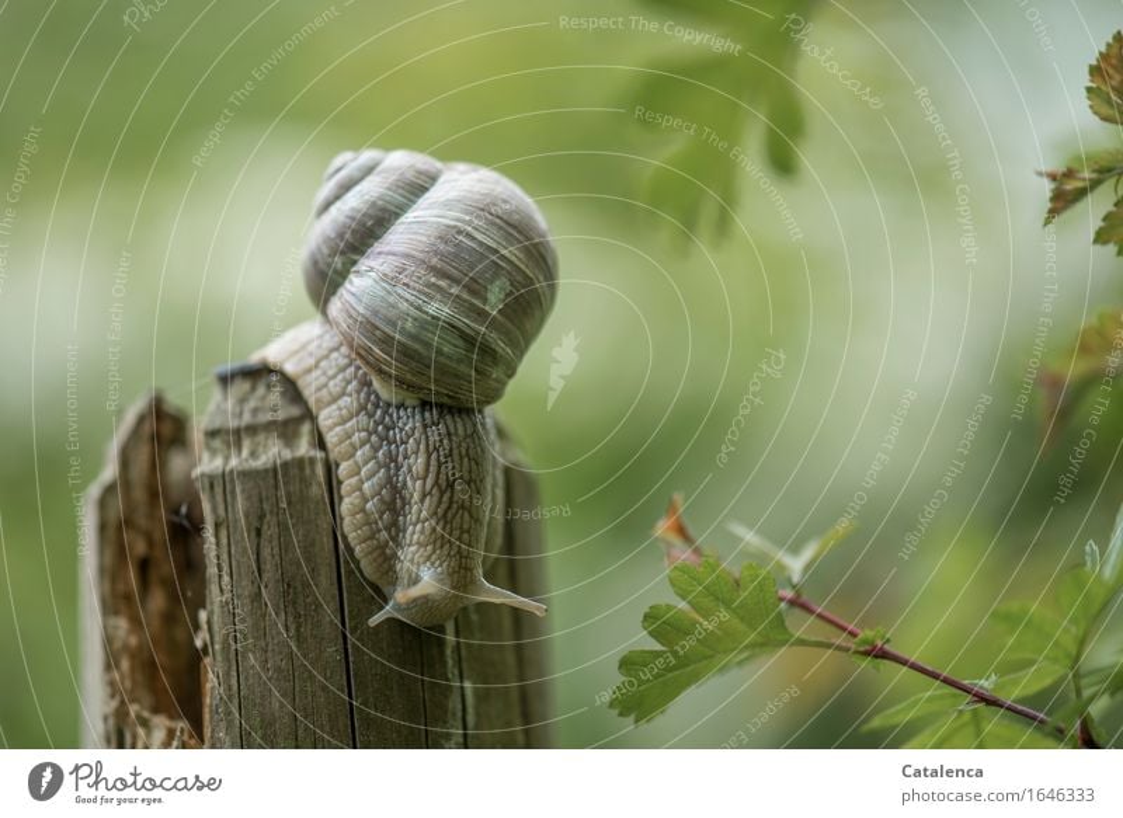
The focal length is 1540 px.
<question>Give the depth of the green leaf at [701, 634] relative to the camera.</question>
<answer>~22.7 centimetres</answer>
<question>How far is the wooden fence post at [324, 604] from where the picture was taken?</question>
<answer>~23.9 centimetres</answer>
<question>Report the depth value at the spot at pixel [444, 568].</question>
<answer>~24.0 centimetres</answer>
